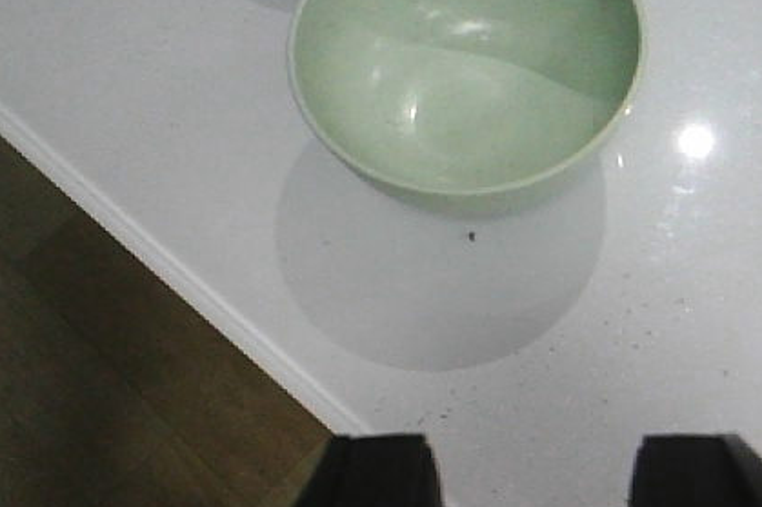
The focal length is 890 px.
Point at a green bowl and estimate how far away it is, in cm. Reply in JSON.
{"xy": [466, 39], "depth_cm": 40.4}
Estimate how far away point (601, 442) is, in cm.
33.0
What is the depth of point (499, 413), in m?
0.336
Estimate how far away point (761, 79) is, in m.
0.396
